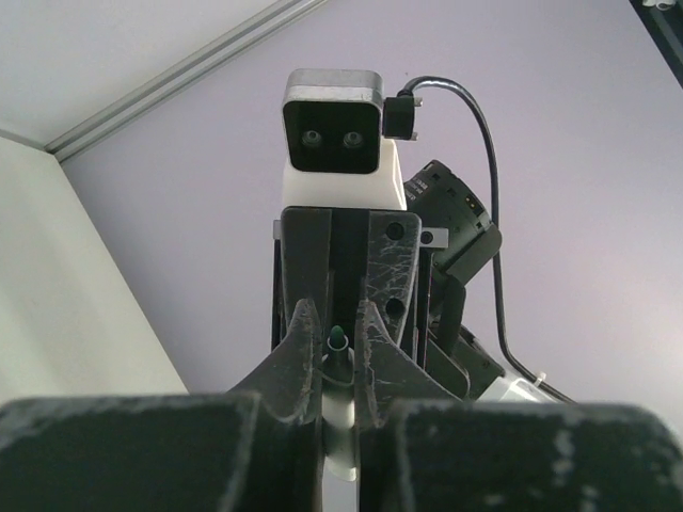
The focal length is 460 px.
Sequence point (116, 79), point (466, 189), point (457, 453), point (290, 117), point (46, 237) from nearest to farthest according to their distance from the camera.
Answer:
point (457, 453) < point (290, 117) < point (466, 189) < point (46, 237) < point (116, 79)

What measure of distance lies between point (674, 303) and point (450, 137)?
1.472 ft

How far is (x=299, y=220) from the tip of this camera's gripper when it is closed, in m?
0.06

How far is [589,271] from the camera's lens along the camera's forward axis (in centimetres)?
72.9

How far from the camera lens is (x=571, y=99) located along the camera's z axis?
738mm

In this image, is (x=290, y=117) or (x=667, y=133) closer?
(x=290, y=117)

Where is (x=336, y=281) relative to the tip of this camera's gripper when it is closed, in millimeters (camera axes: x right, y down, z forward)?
(-2, -8, 45)

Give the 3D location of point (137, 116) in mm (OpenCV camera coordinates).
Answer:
(-343, -234, 771)

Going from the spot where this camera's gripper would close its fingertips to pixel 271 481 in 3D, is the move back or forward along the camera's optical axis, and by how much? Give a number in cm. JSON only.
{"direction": "back", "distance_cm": 11.0}

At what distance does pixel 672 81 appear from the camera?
2.385ft

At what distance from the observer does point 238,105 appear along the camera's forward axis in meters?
0.77

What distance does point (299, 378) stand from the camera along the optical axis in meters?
0.09

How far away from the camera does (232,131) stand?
0.77m

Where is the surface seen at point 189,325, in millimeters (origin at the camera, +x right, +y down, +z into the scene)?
(-253, 116, 763)

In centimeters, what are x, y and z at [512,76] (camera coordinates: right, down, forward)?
(28.0, -29.4, 74.5)

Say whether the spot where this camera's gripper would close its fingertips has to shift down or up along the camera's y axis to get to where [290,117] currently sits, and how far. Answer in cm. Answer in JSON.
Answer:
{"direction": "up", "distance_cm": 7.6}

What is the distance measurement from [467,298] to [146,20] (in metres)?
0.61

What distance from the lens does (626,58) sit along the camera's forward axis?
0.73 metres

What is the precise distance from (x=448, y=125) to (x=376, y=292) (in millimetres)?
632

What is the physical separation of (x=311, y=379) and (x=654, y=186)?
83.1 centimetres

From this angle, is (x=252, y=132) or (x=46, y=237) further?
(x=252, y=132)

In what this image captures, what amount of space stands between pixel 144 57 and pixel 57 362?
1.489 ft

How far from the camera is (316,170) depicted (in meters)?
0.21

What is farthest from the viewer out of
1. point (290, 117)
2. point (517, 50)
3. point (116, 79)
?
point (517, 50)

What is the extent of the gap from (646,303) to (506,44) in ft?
1.57

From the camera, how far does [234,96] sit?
77.0 cm

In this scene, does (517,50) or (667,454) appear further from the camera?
(517,50)
